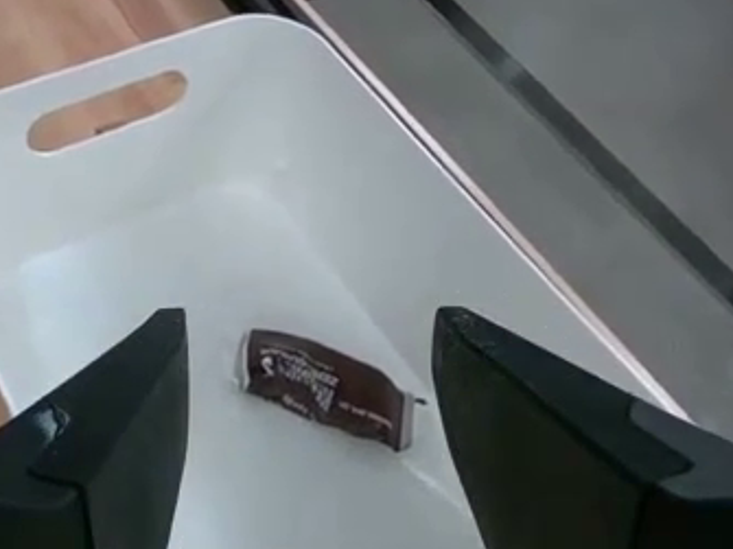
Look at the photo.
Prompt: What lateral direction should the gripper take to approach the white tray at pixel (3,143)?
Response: left

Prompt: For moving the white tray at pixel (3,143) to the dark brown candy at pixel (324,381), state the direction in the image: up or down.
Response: down

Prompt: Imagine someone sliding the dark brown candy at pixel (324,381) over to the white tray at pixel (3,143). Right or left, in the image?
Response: left

